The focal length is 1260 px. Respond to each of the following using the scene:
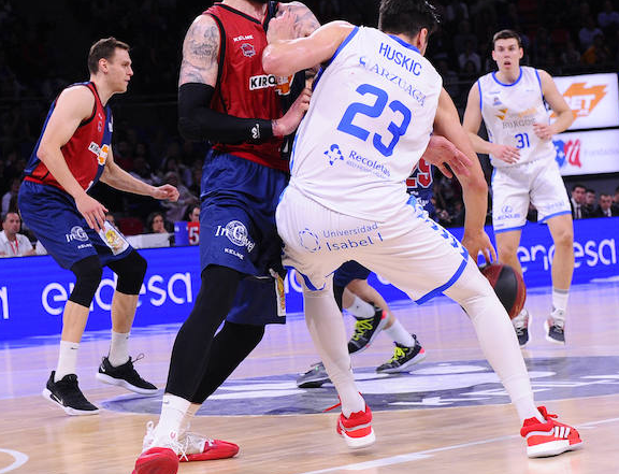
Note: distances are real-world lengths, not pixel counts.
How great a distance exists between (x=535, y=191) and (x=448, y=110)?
4644 millimetres

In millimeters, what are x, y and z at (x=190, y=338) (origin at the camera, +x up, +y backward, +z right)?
(-353, -4428, -416)

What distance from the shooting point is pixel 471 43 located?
24261 mm

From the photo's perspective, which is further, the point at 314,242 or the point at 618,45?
the point at 618,45

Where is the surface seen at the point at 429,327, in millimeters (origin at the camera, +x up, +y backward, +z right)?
(-813, -11387, 1080)

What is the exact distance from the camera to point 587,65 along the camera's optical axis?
2359 cm

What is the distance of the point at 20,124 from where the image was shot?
20055mm

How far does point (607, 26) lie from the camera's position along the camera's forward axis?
25284 mm

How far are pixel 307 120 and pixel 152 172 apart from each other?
15.7m

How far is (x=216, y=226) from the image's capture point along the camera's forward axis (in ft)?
14.9

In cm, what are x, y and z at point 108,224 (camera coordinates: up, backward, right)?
(7, -728, -116)

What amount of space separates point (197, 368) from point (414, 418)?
153 centimetres

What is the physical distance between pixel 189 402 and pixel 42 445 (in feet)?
4.96

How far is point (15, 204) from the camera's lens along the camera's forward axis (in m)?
16.7

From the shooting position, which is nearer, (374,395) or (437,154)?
(437,154)

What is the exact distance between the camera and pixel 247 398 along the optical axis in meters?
6.91

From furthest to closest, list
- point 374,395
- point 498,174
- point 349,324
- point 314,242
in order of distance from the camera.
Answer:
1. point 349,324
2. point 498,174
3. point 374,395
4. point 314,242

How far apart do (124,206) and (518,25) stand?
998 cm

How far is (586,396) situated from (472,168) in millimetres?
1592

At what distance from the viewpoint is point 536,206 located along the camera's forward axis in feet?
30.8

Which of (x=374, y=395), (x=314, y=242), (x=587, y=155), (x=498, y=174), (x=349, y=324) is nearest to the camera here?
(x=314, y=242)

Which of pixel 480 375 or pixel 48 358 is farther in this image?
pixel 48 358

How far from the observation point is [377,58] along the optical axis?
455cm
